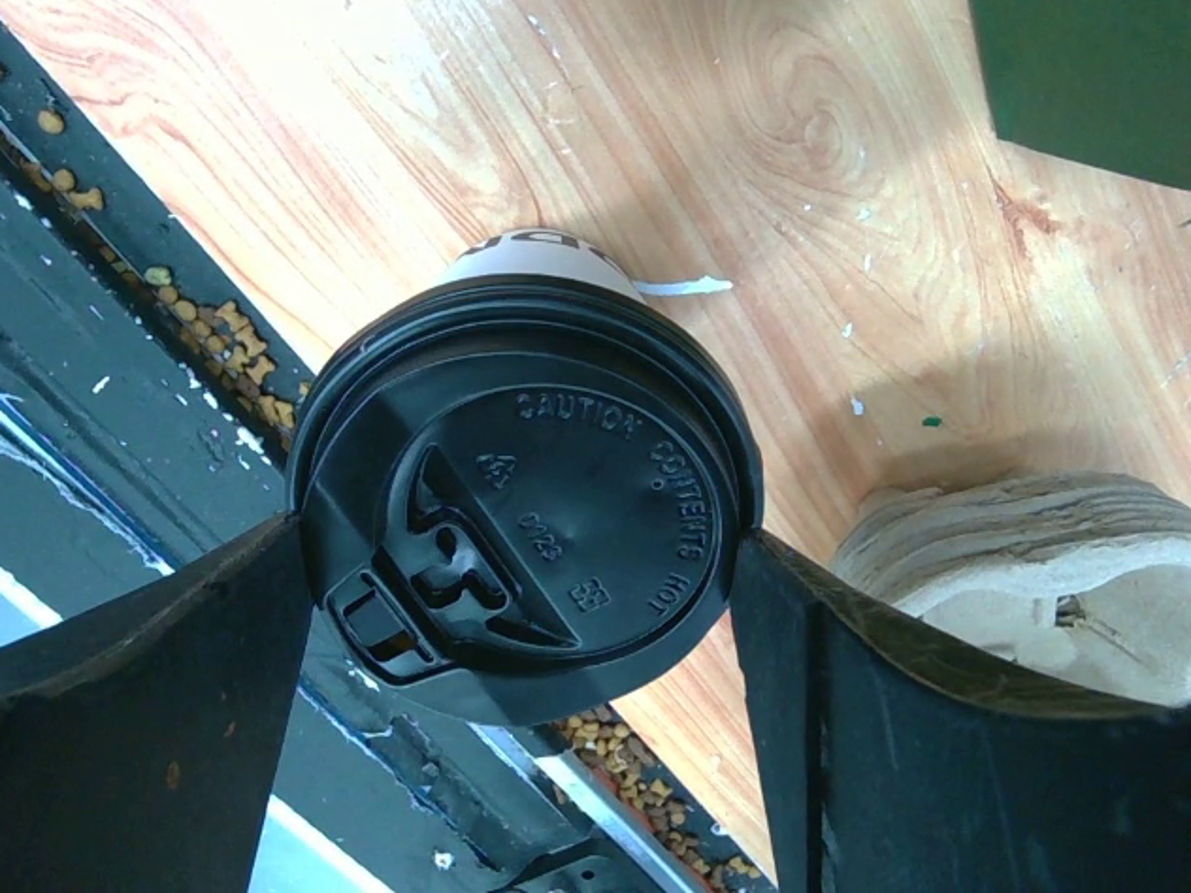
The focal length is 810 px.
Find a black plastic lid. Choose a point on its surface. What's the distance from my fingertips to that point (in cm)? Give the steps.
Where the fingertips would meet: at (521, 534), depth ≈ 14.9 cm
Black plastic lid: at (524, 464), depth ≈ 13.4 cm
Forward = object depth - fingertip depth = 13.4 - 14.9 = -1.5 cm
Right of the fingertips ≈ 0.1 cm
Down from the fingertips ≈ -1.3 cm
Total distance = √(forward² + right² + down²) = √((-1.5)² + 0.1² + (-1.3)²) = 2.0 cm
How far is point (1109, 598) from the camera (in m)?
0.23
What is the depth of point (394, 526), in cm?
13.8
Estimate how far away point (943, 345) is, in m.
0.25
